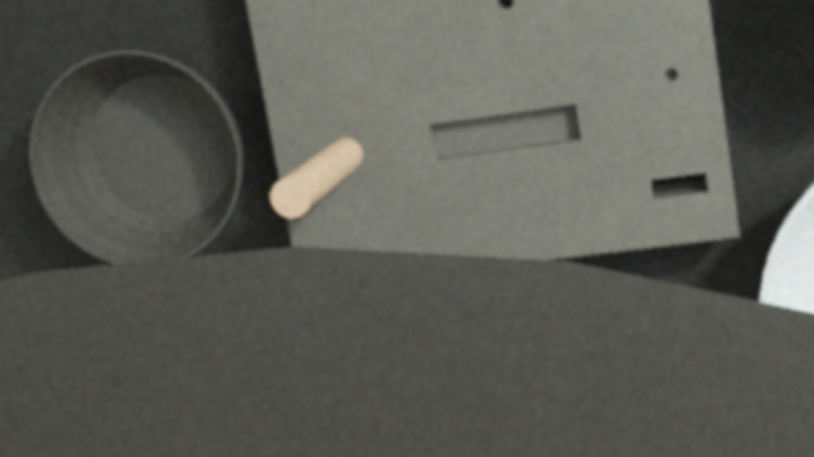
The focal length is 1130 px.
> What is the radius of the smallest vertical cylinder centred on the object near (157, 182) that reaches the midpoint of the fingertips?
6.0 in
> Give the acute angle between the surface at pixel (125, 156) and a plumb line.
90 degrees
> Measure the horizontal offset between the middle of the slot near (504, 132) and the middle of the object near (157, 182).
4.8 in
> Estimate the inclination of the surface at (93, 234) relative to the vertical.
18 degrees
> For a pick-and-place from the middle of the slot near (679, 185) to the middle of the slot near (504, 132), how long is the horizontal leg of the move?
2.3 in
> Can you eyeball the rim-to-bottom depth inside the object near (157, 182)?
0.9 in
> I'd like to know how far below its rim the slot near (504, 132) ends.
0.2 in
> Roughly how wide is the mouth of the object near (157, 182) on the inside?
2.8 in
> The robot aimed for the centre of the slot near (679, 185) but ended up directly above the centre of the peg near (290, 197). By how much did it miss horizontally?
4.3 in
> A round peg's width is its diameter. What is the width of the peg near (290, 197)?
0.4 in
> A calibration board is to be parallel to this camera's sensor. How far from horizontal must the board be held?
18 degrees
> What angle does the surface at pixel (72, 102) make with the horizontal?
67 degrees
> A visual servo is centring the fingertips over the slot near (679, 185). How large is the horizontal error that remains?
2.5 in
